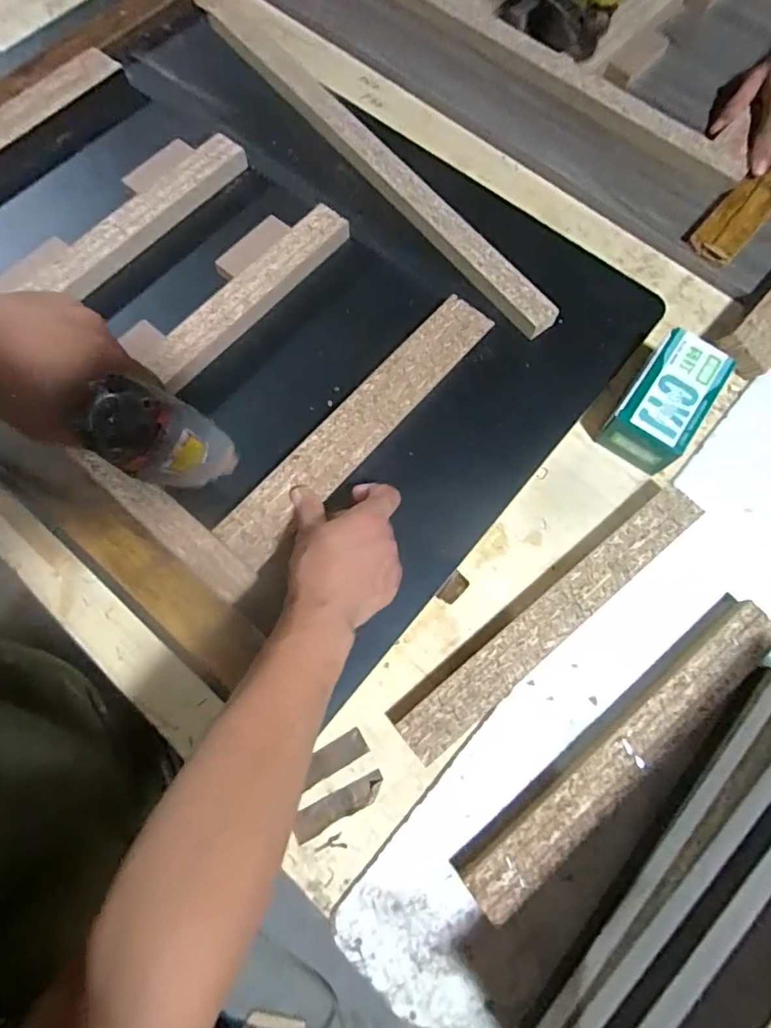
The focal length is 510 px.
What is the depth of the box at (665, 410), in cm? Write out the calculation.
Edges: (708, 343), (628, 462)
True span ≈ 12.9 cm
Span in pixels = √((708 − 628)² + (462 − 343)²) = 143 px
Distance = focal length × true span ÷ span in pixels = 510 × 12.9 ÷ 143 = 46.0 cm
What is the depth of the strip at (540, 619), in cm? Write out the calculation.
Edges: (409, 747), (690, 500)
True span ≈ 30.4 cm
Span in pixels = √((690 − 409)² + (747 − 500)²) = 374 px
Distance = focal length × true span ÷ span in pixels = 510 × 30.4 ÷ 374 = 41.5 cm
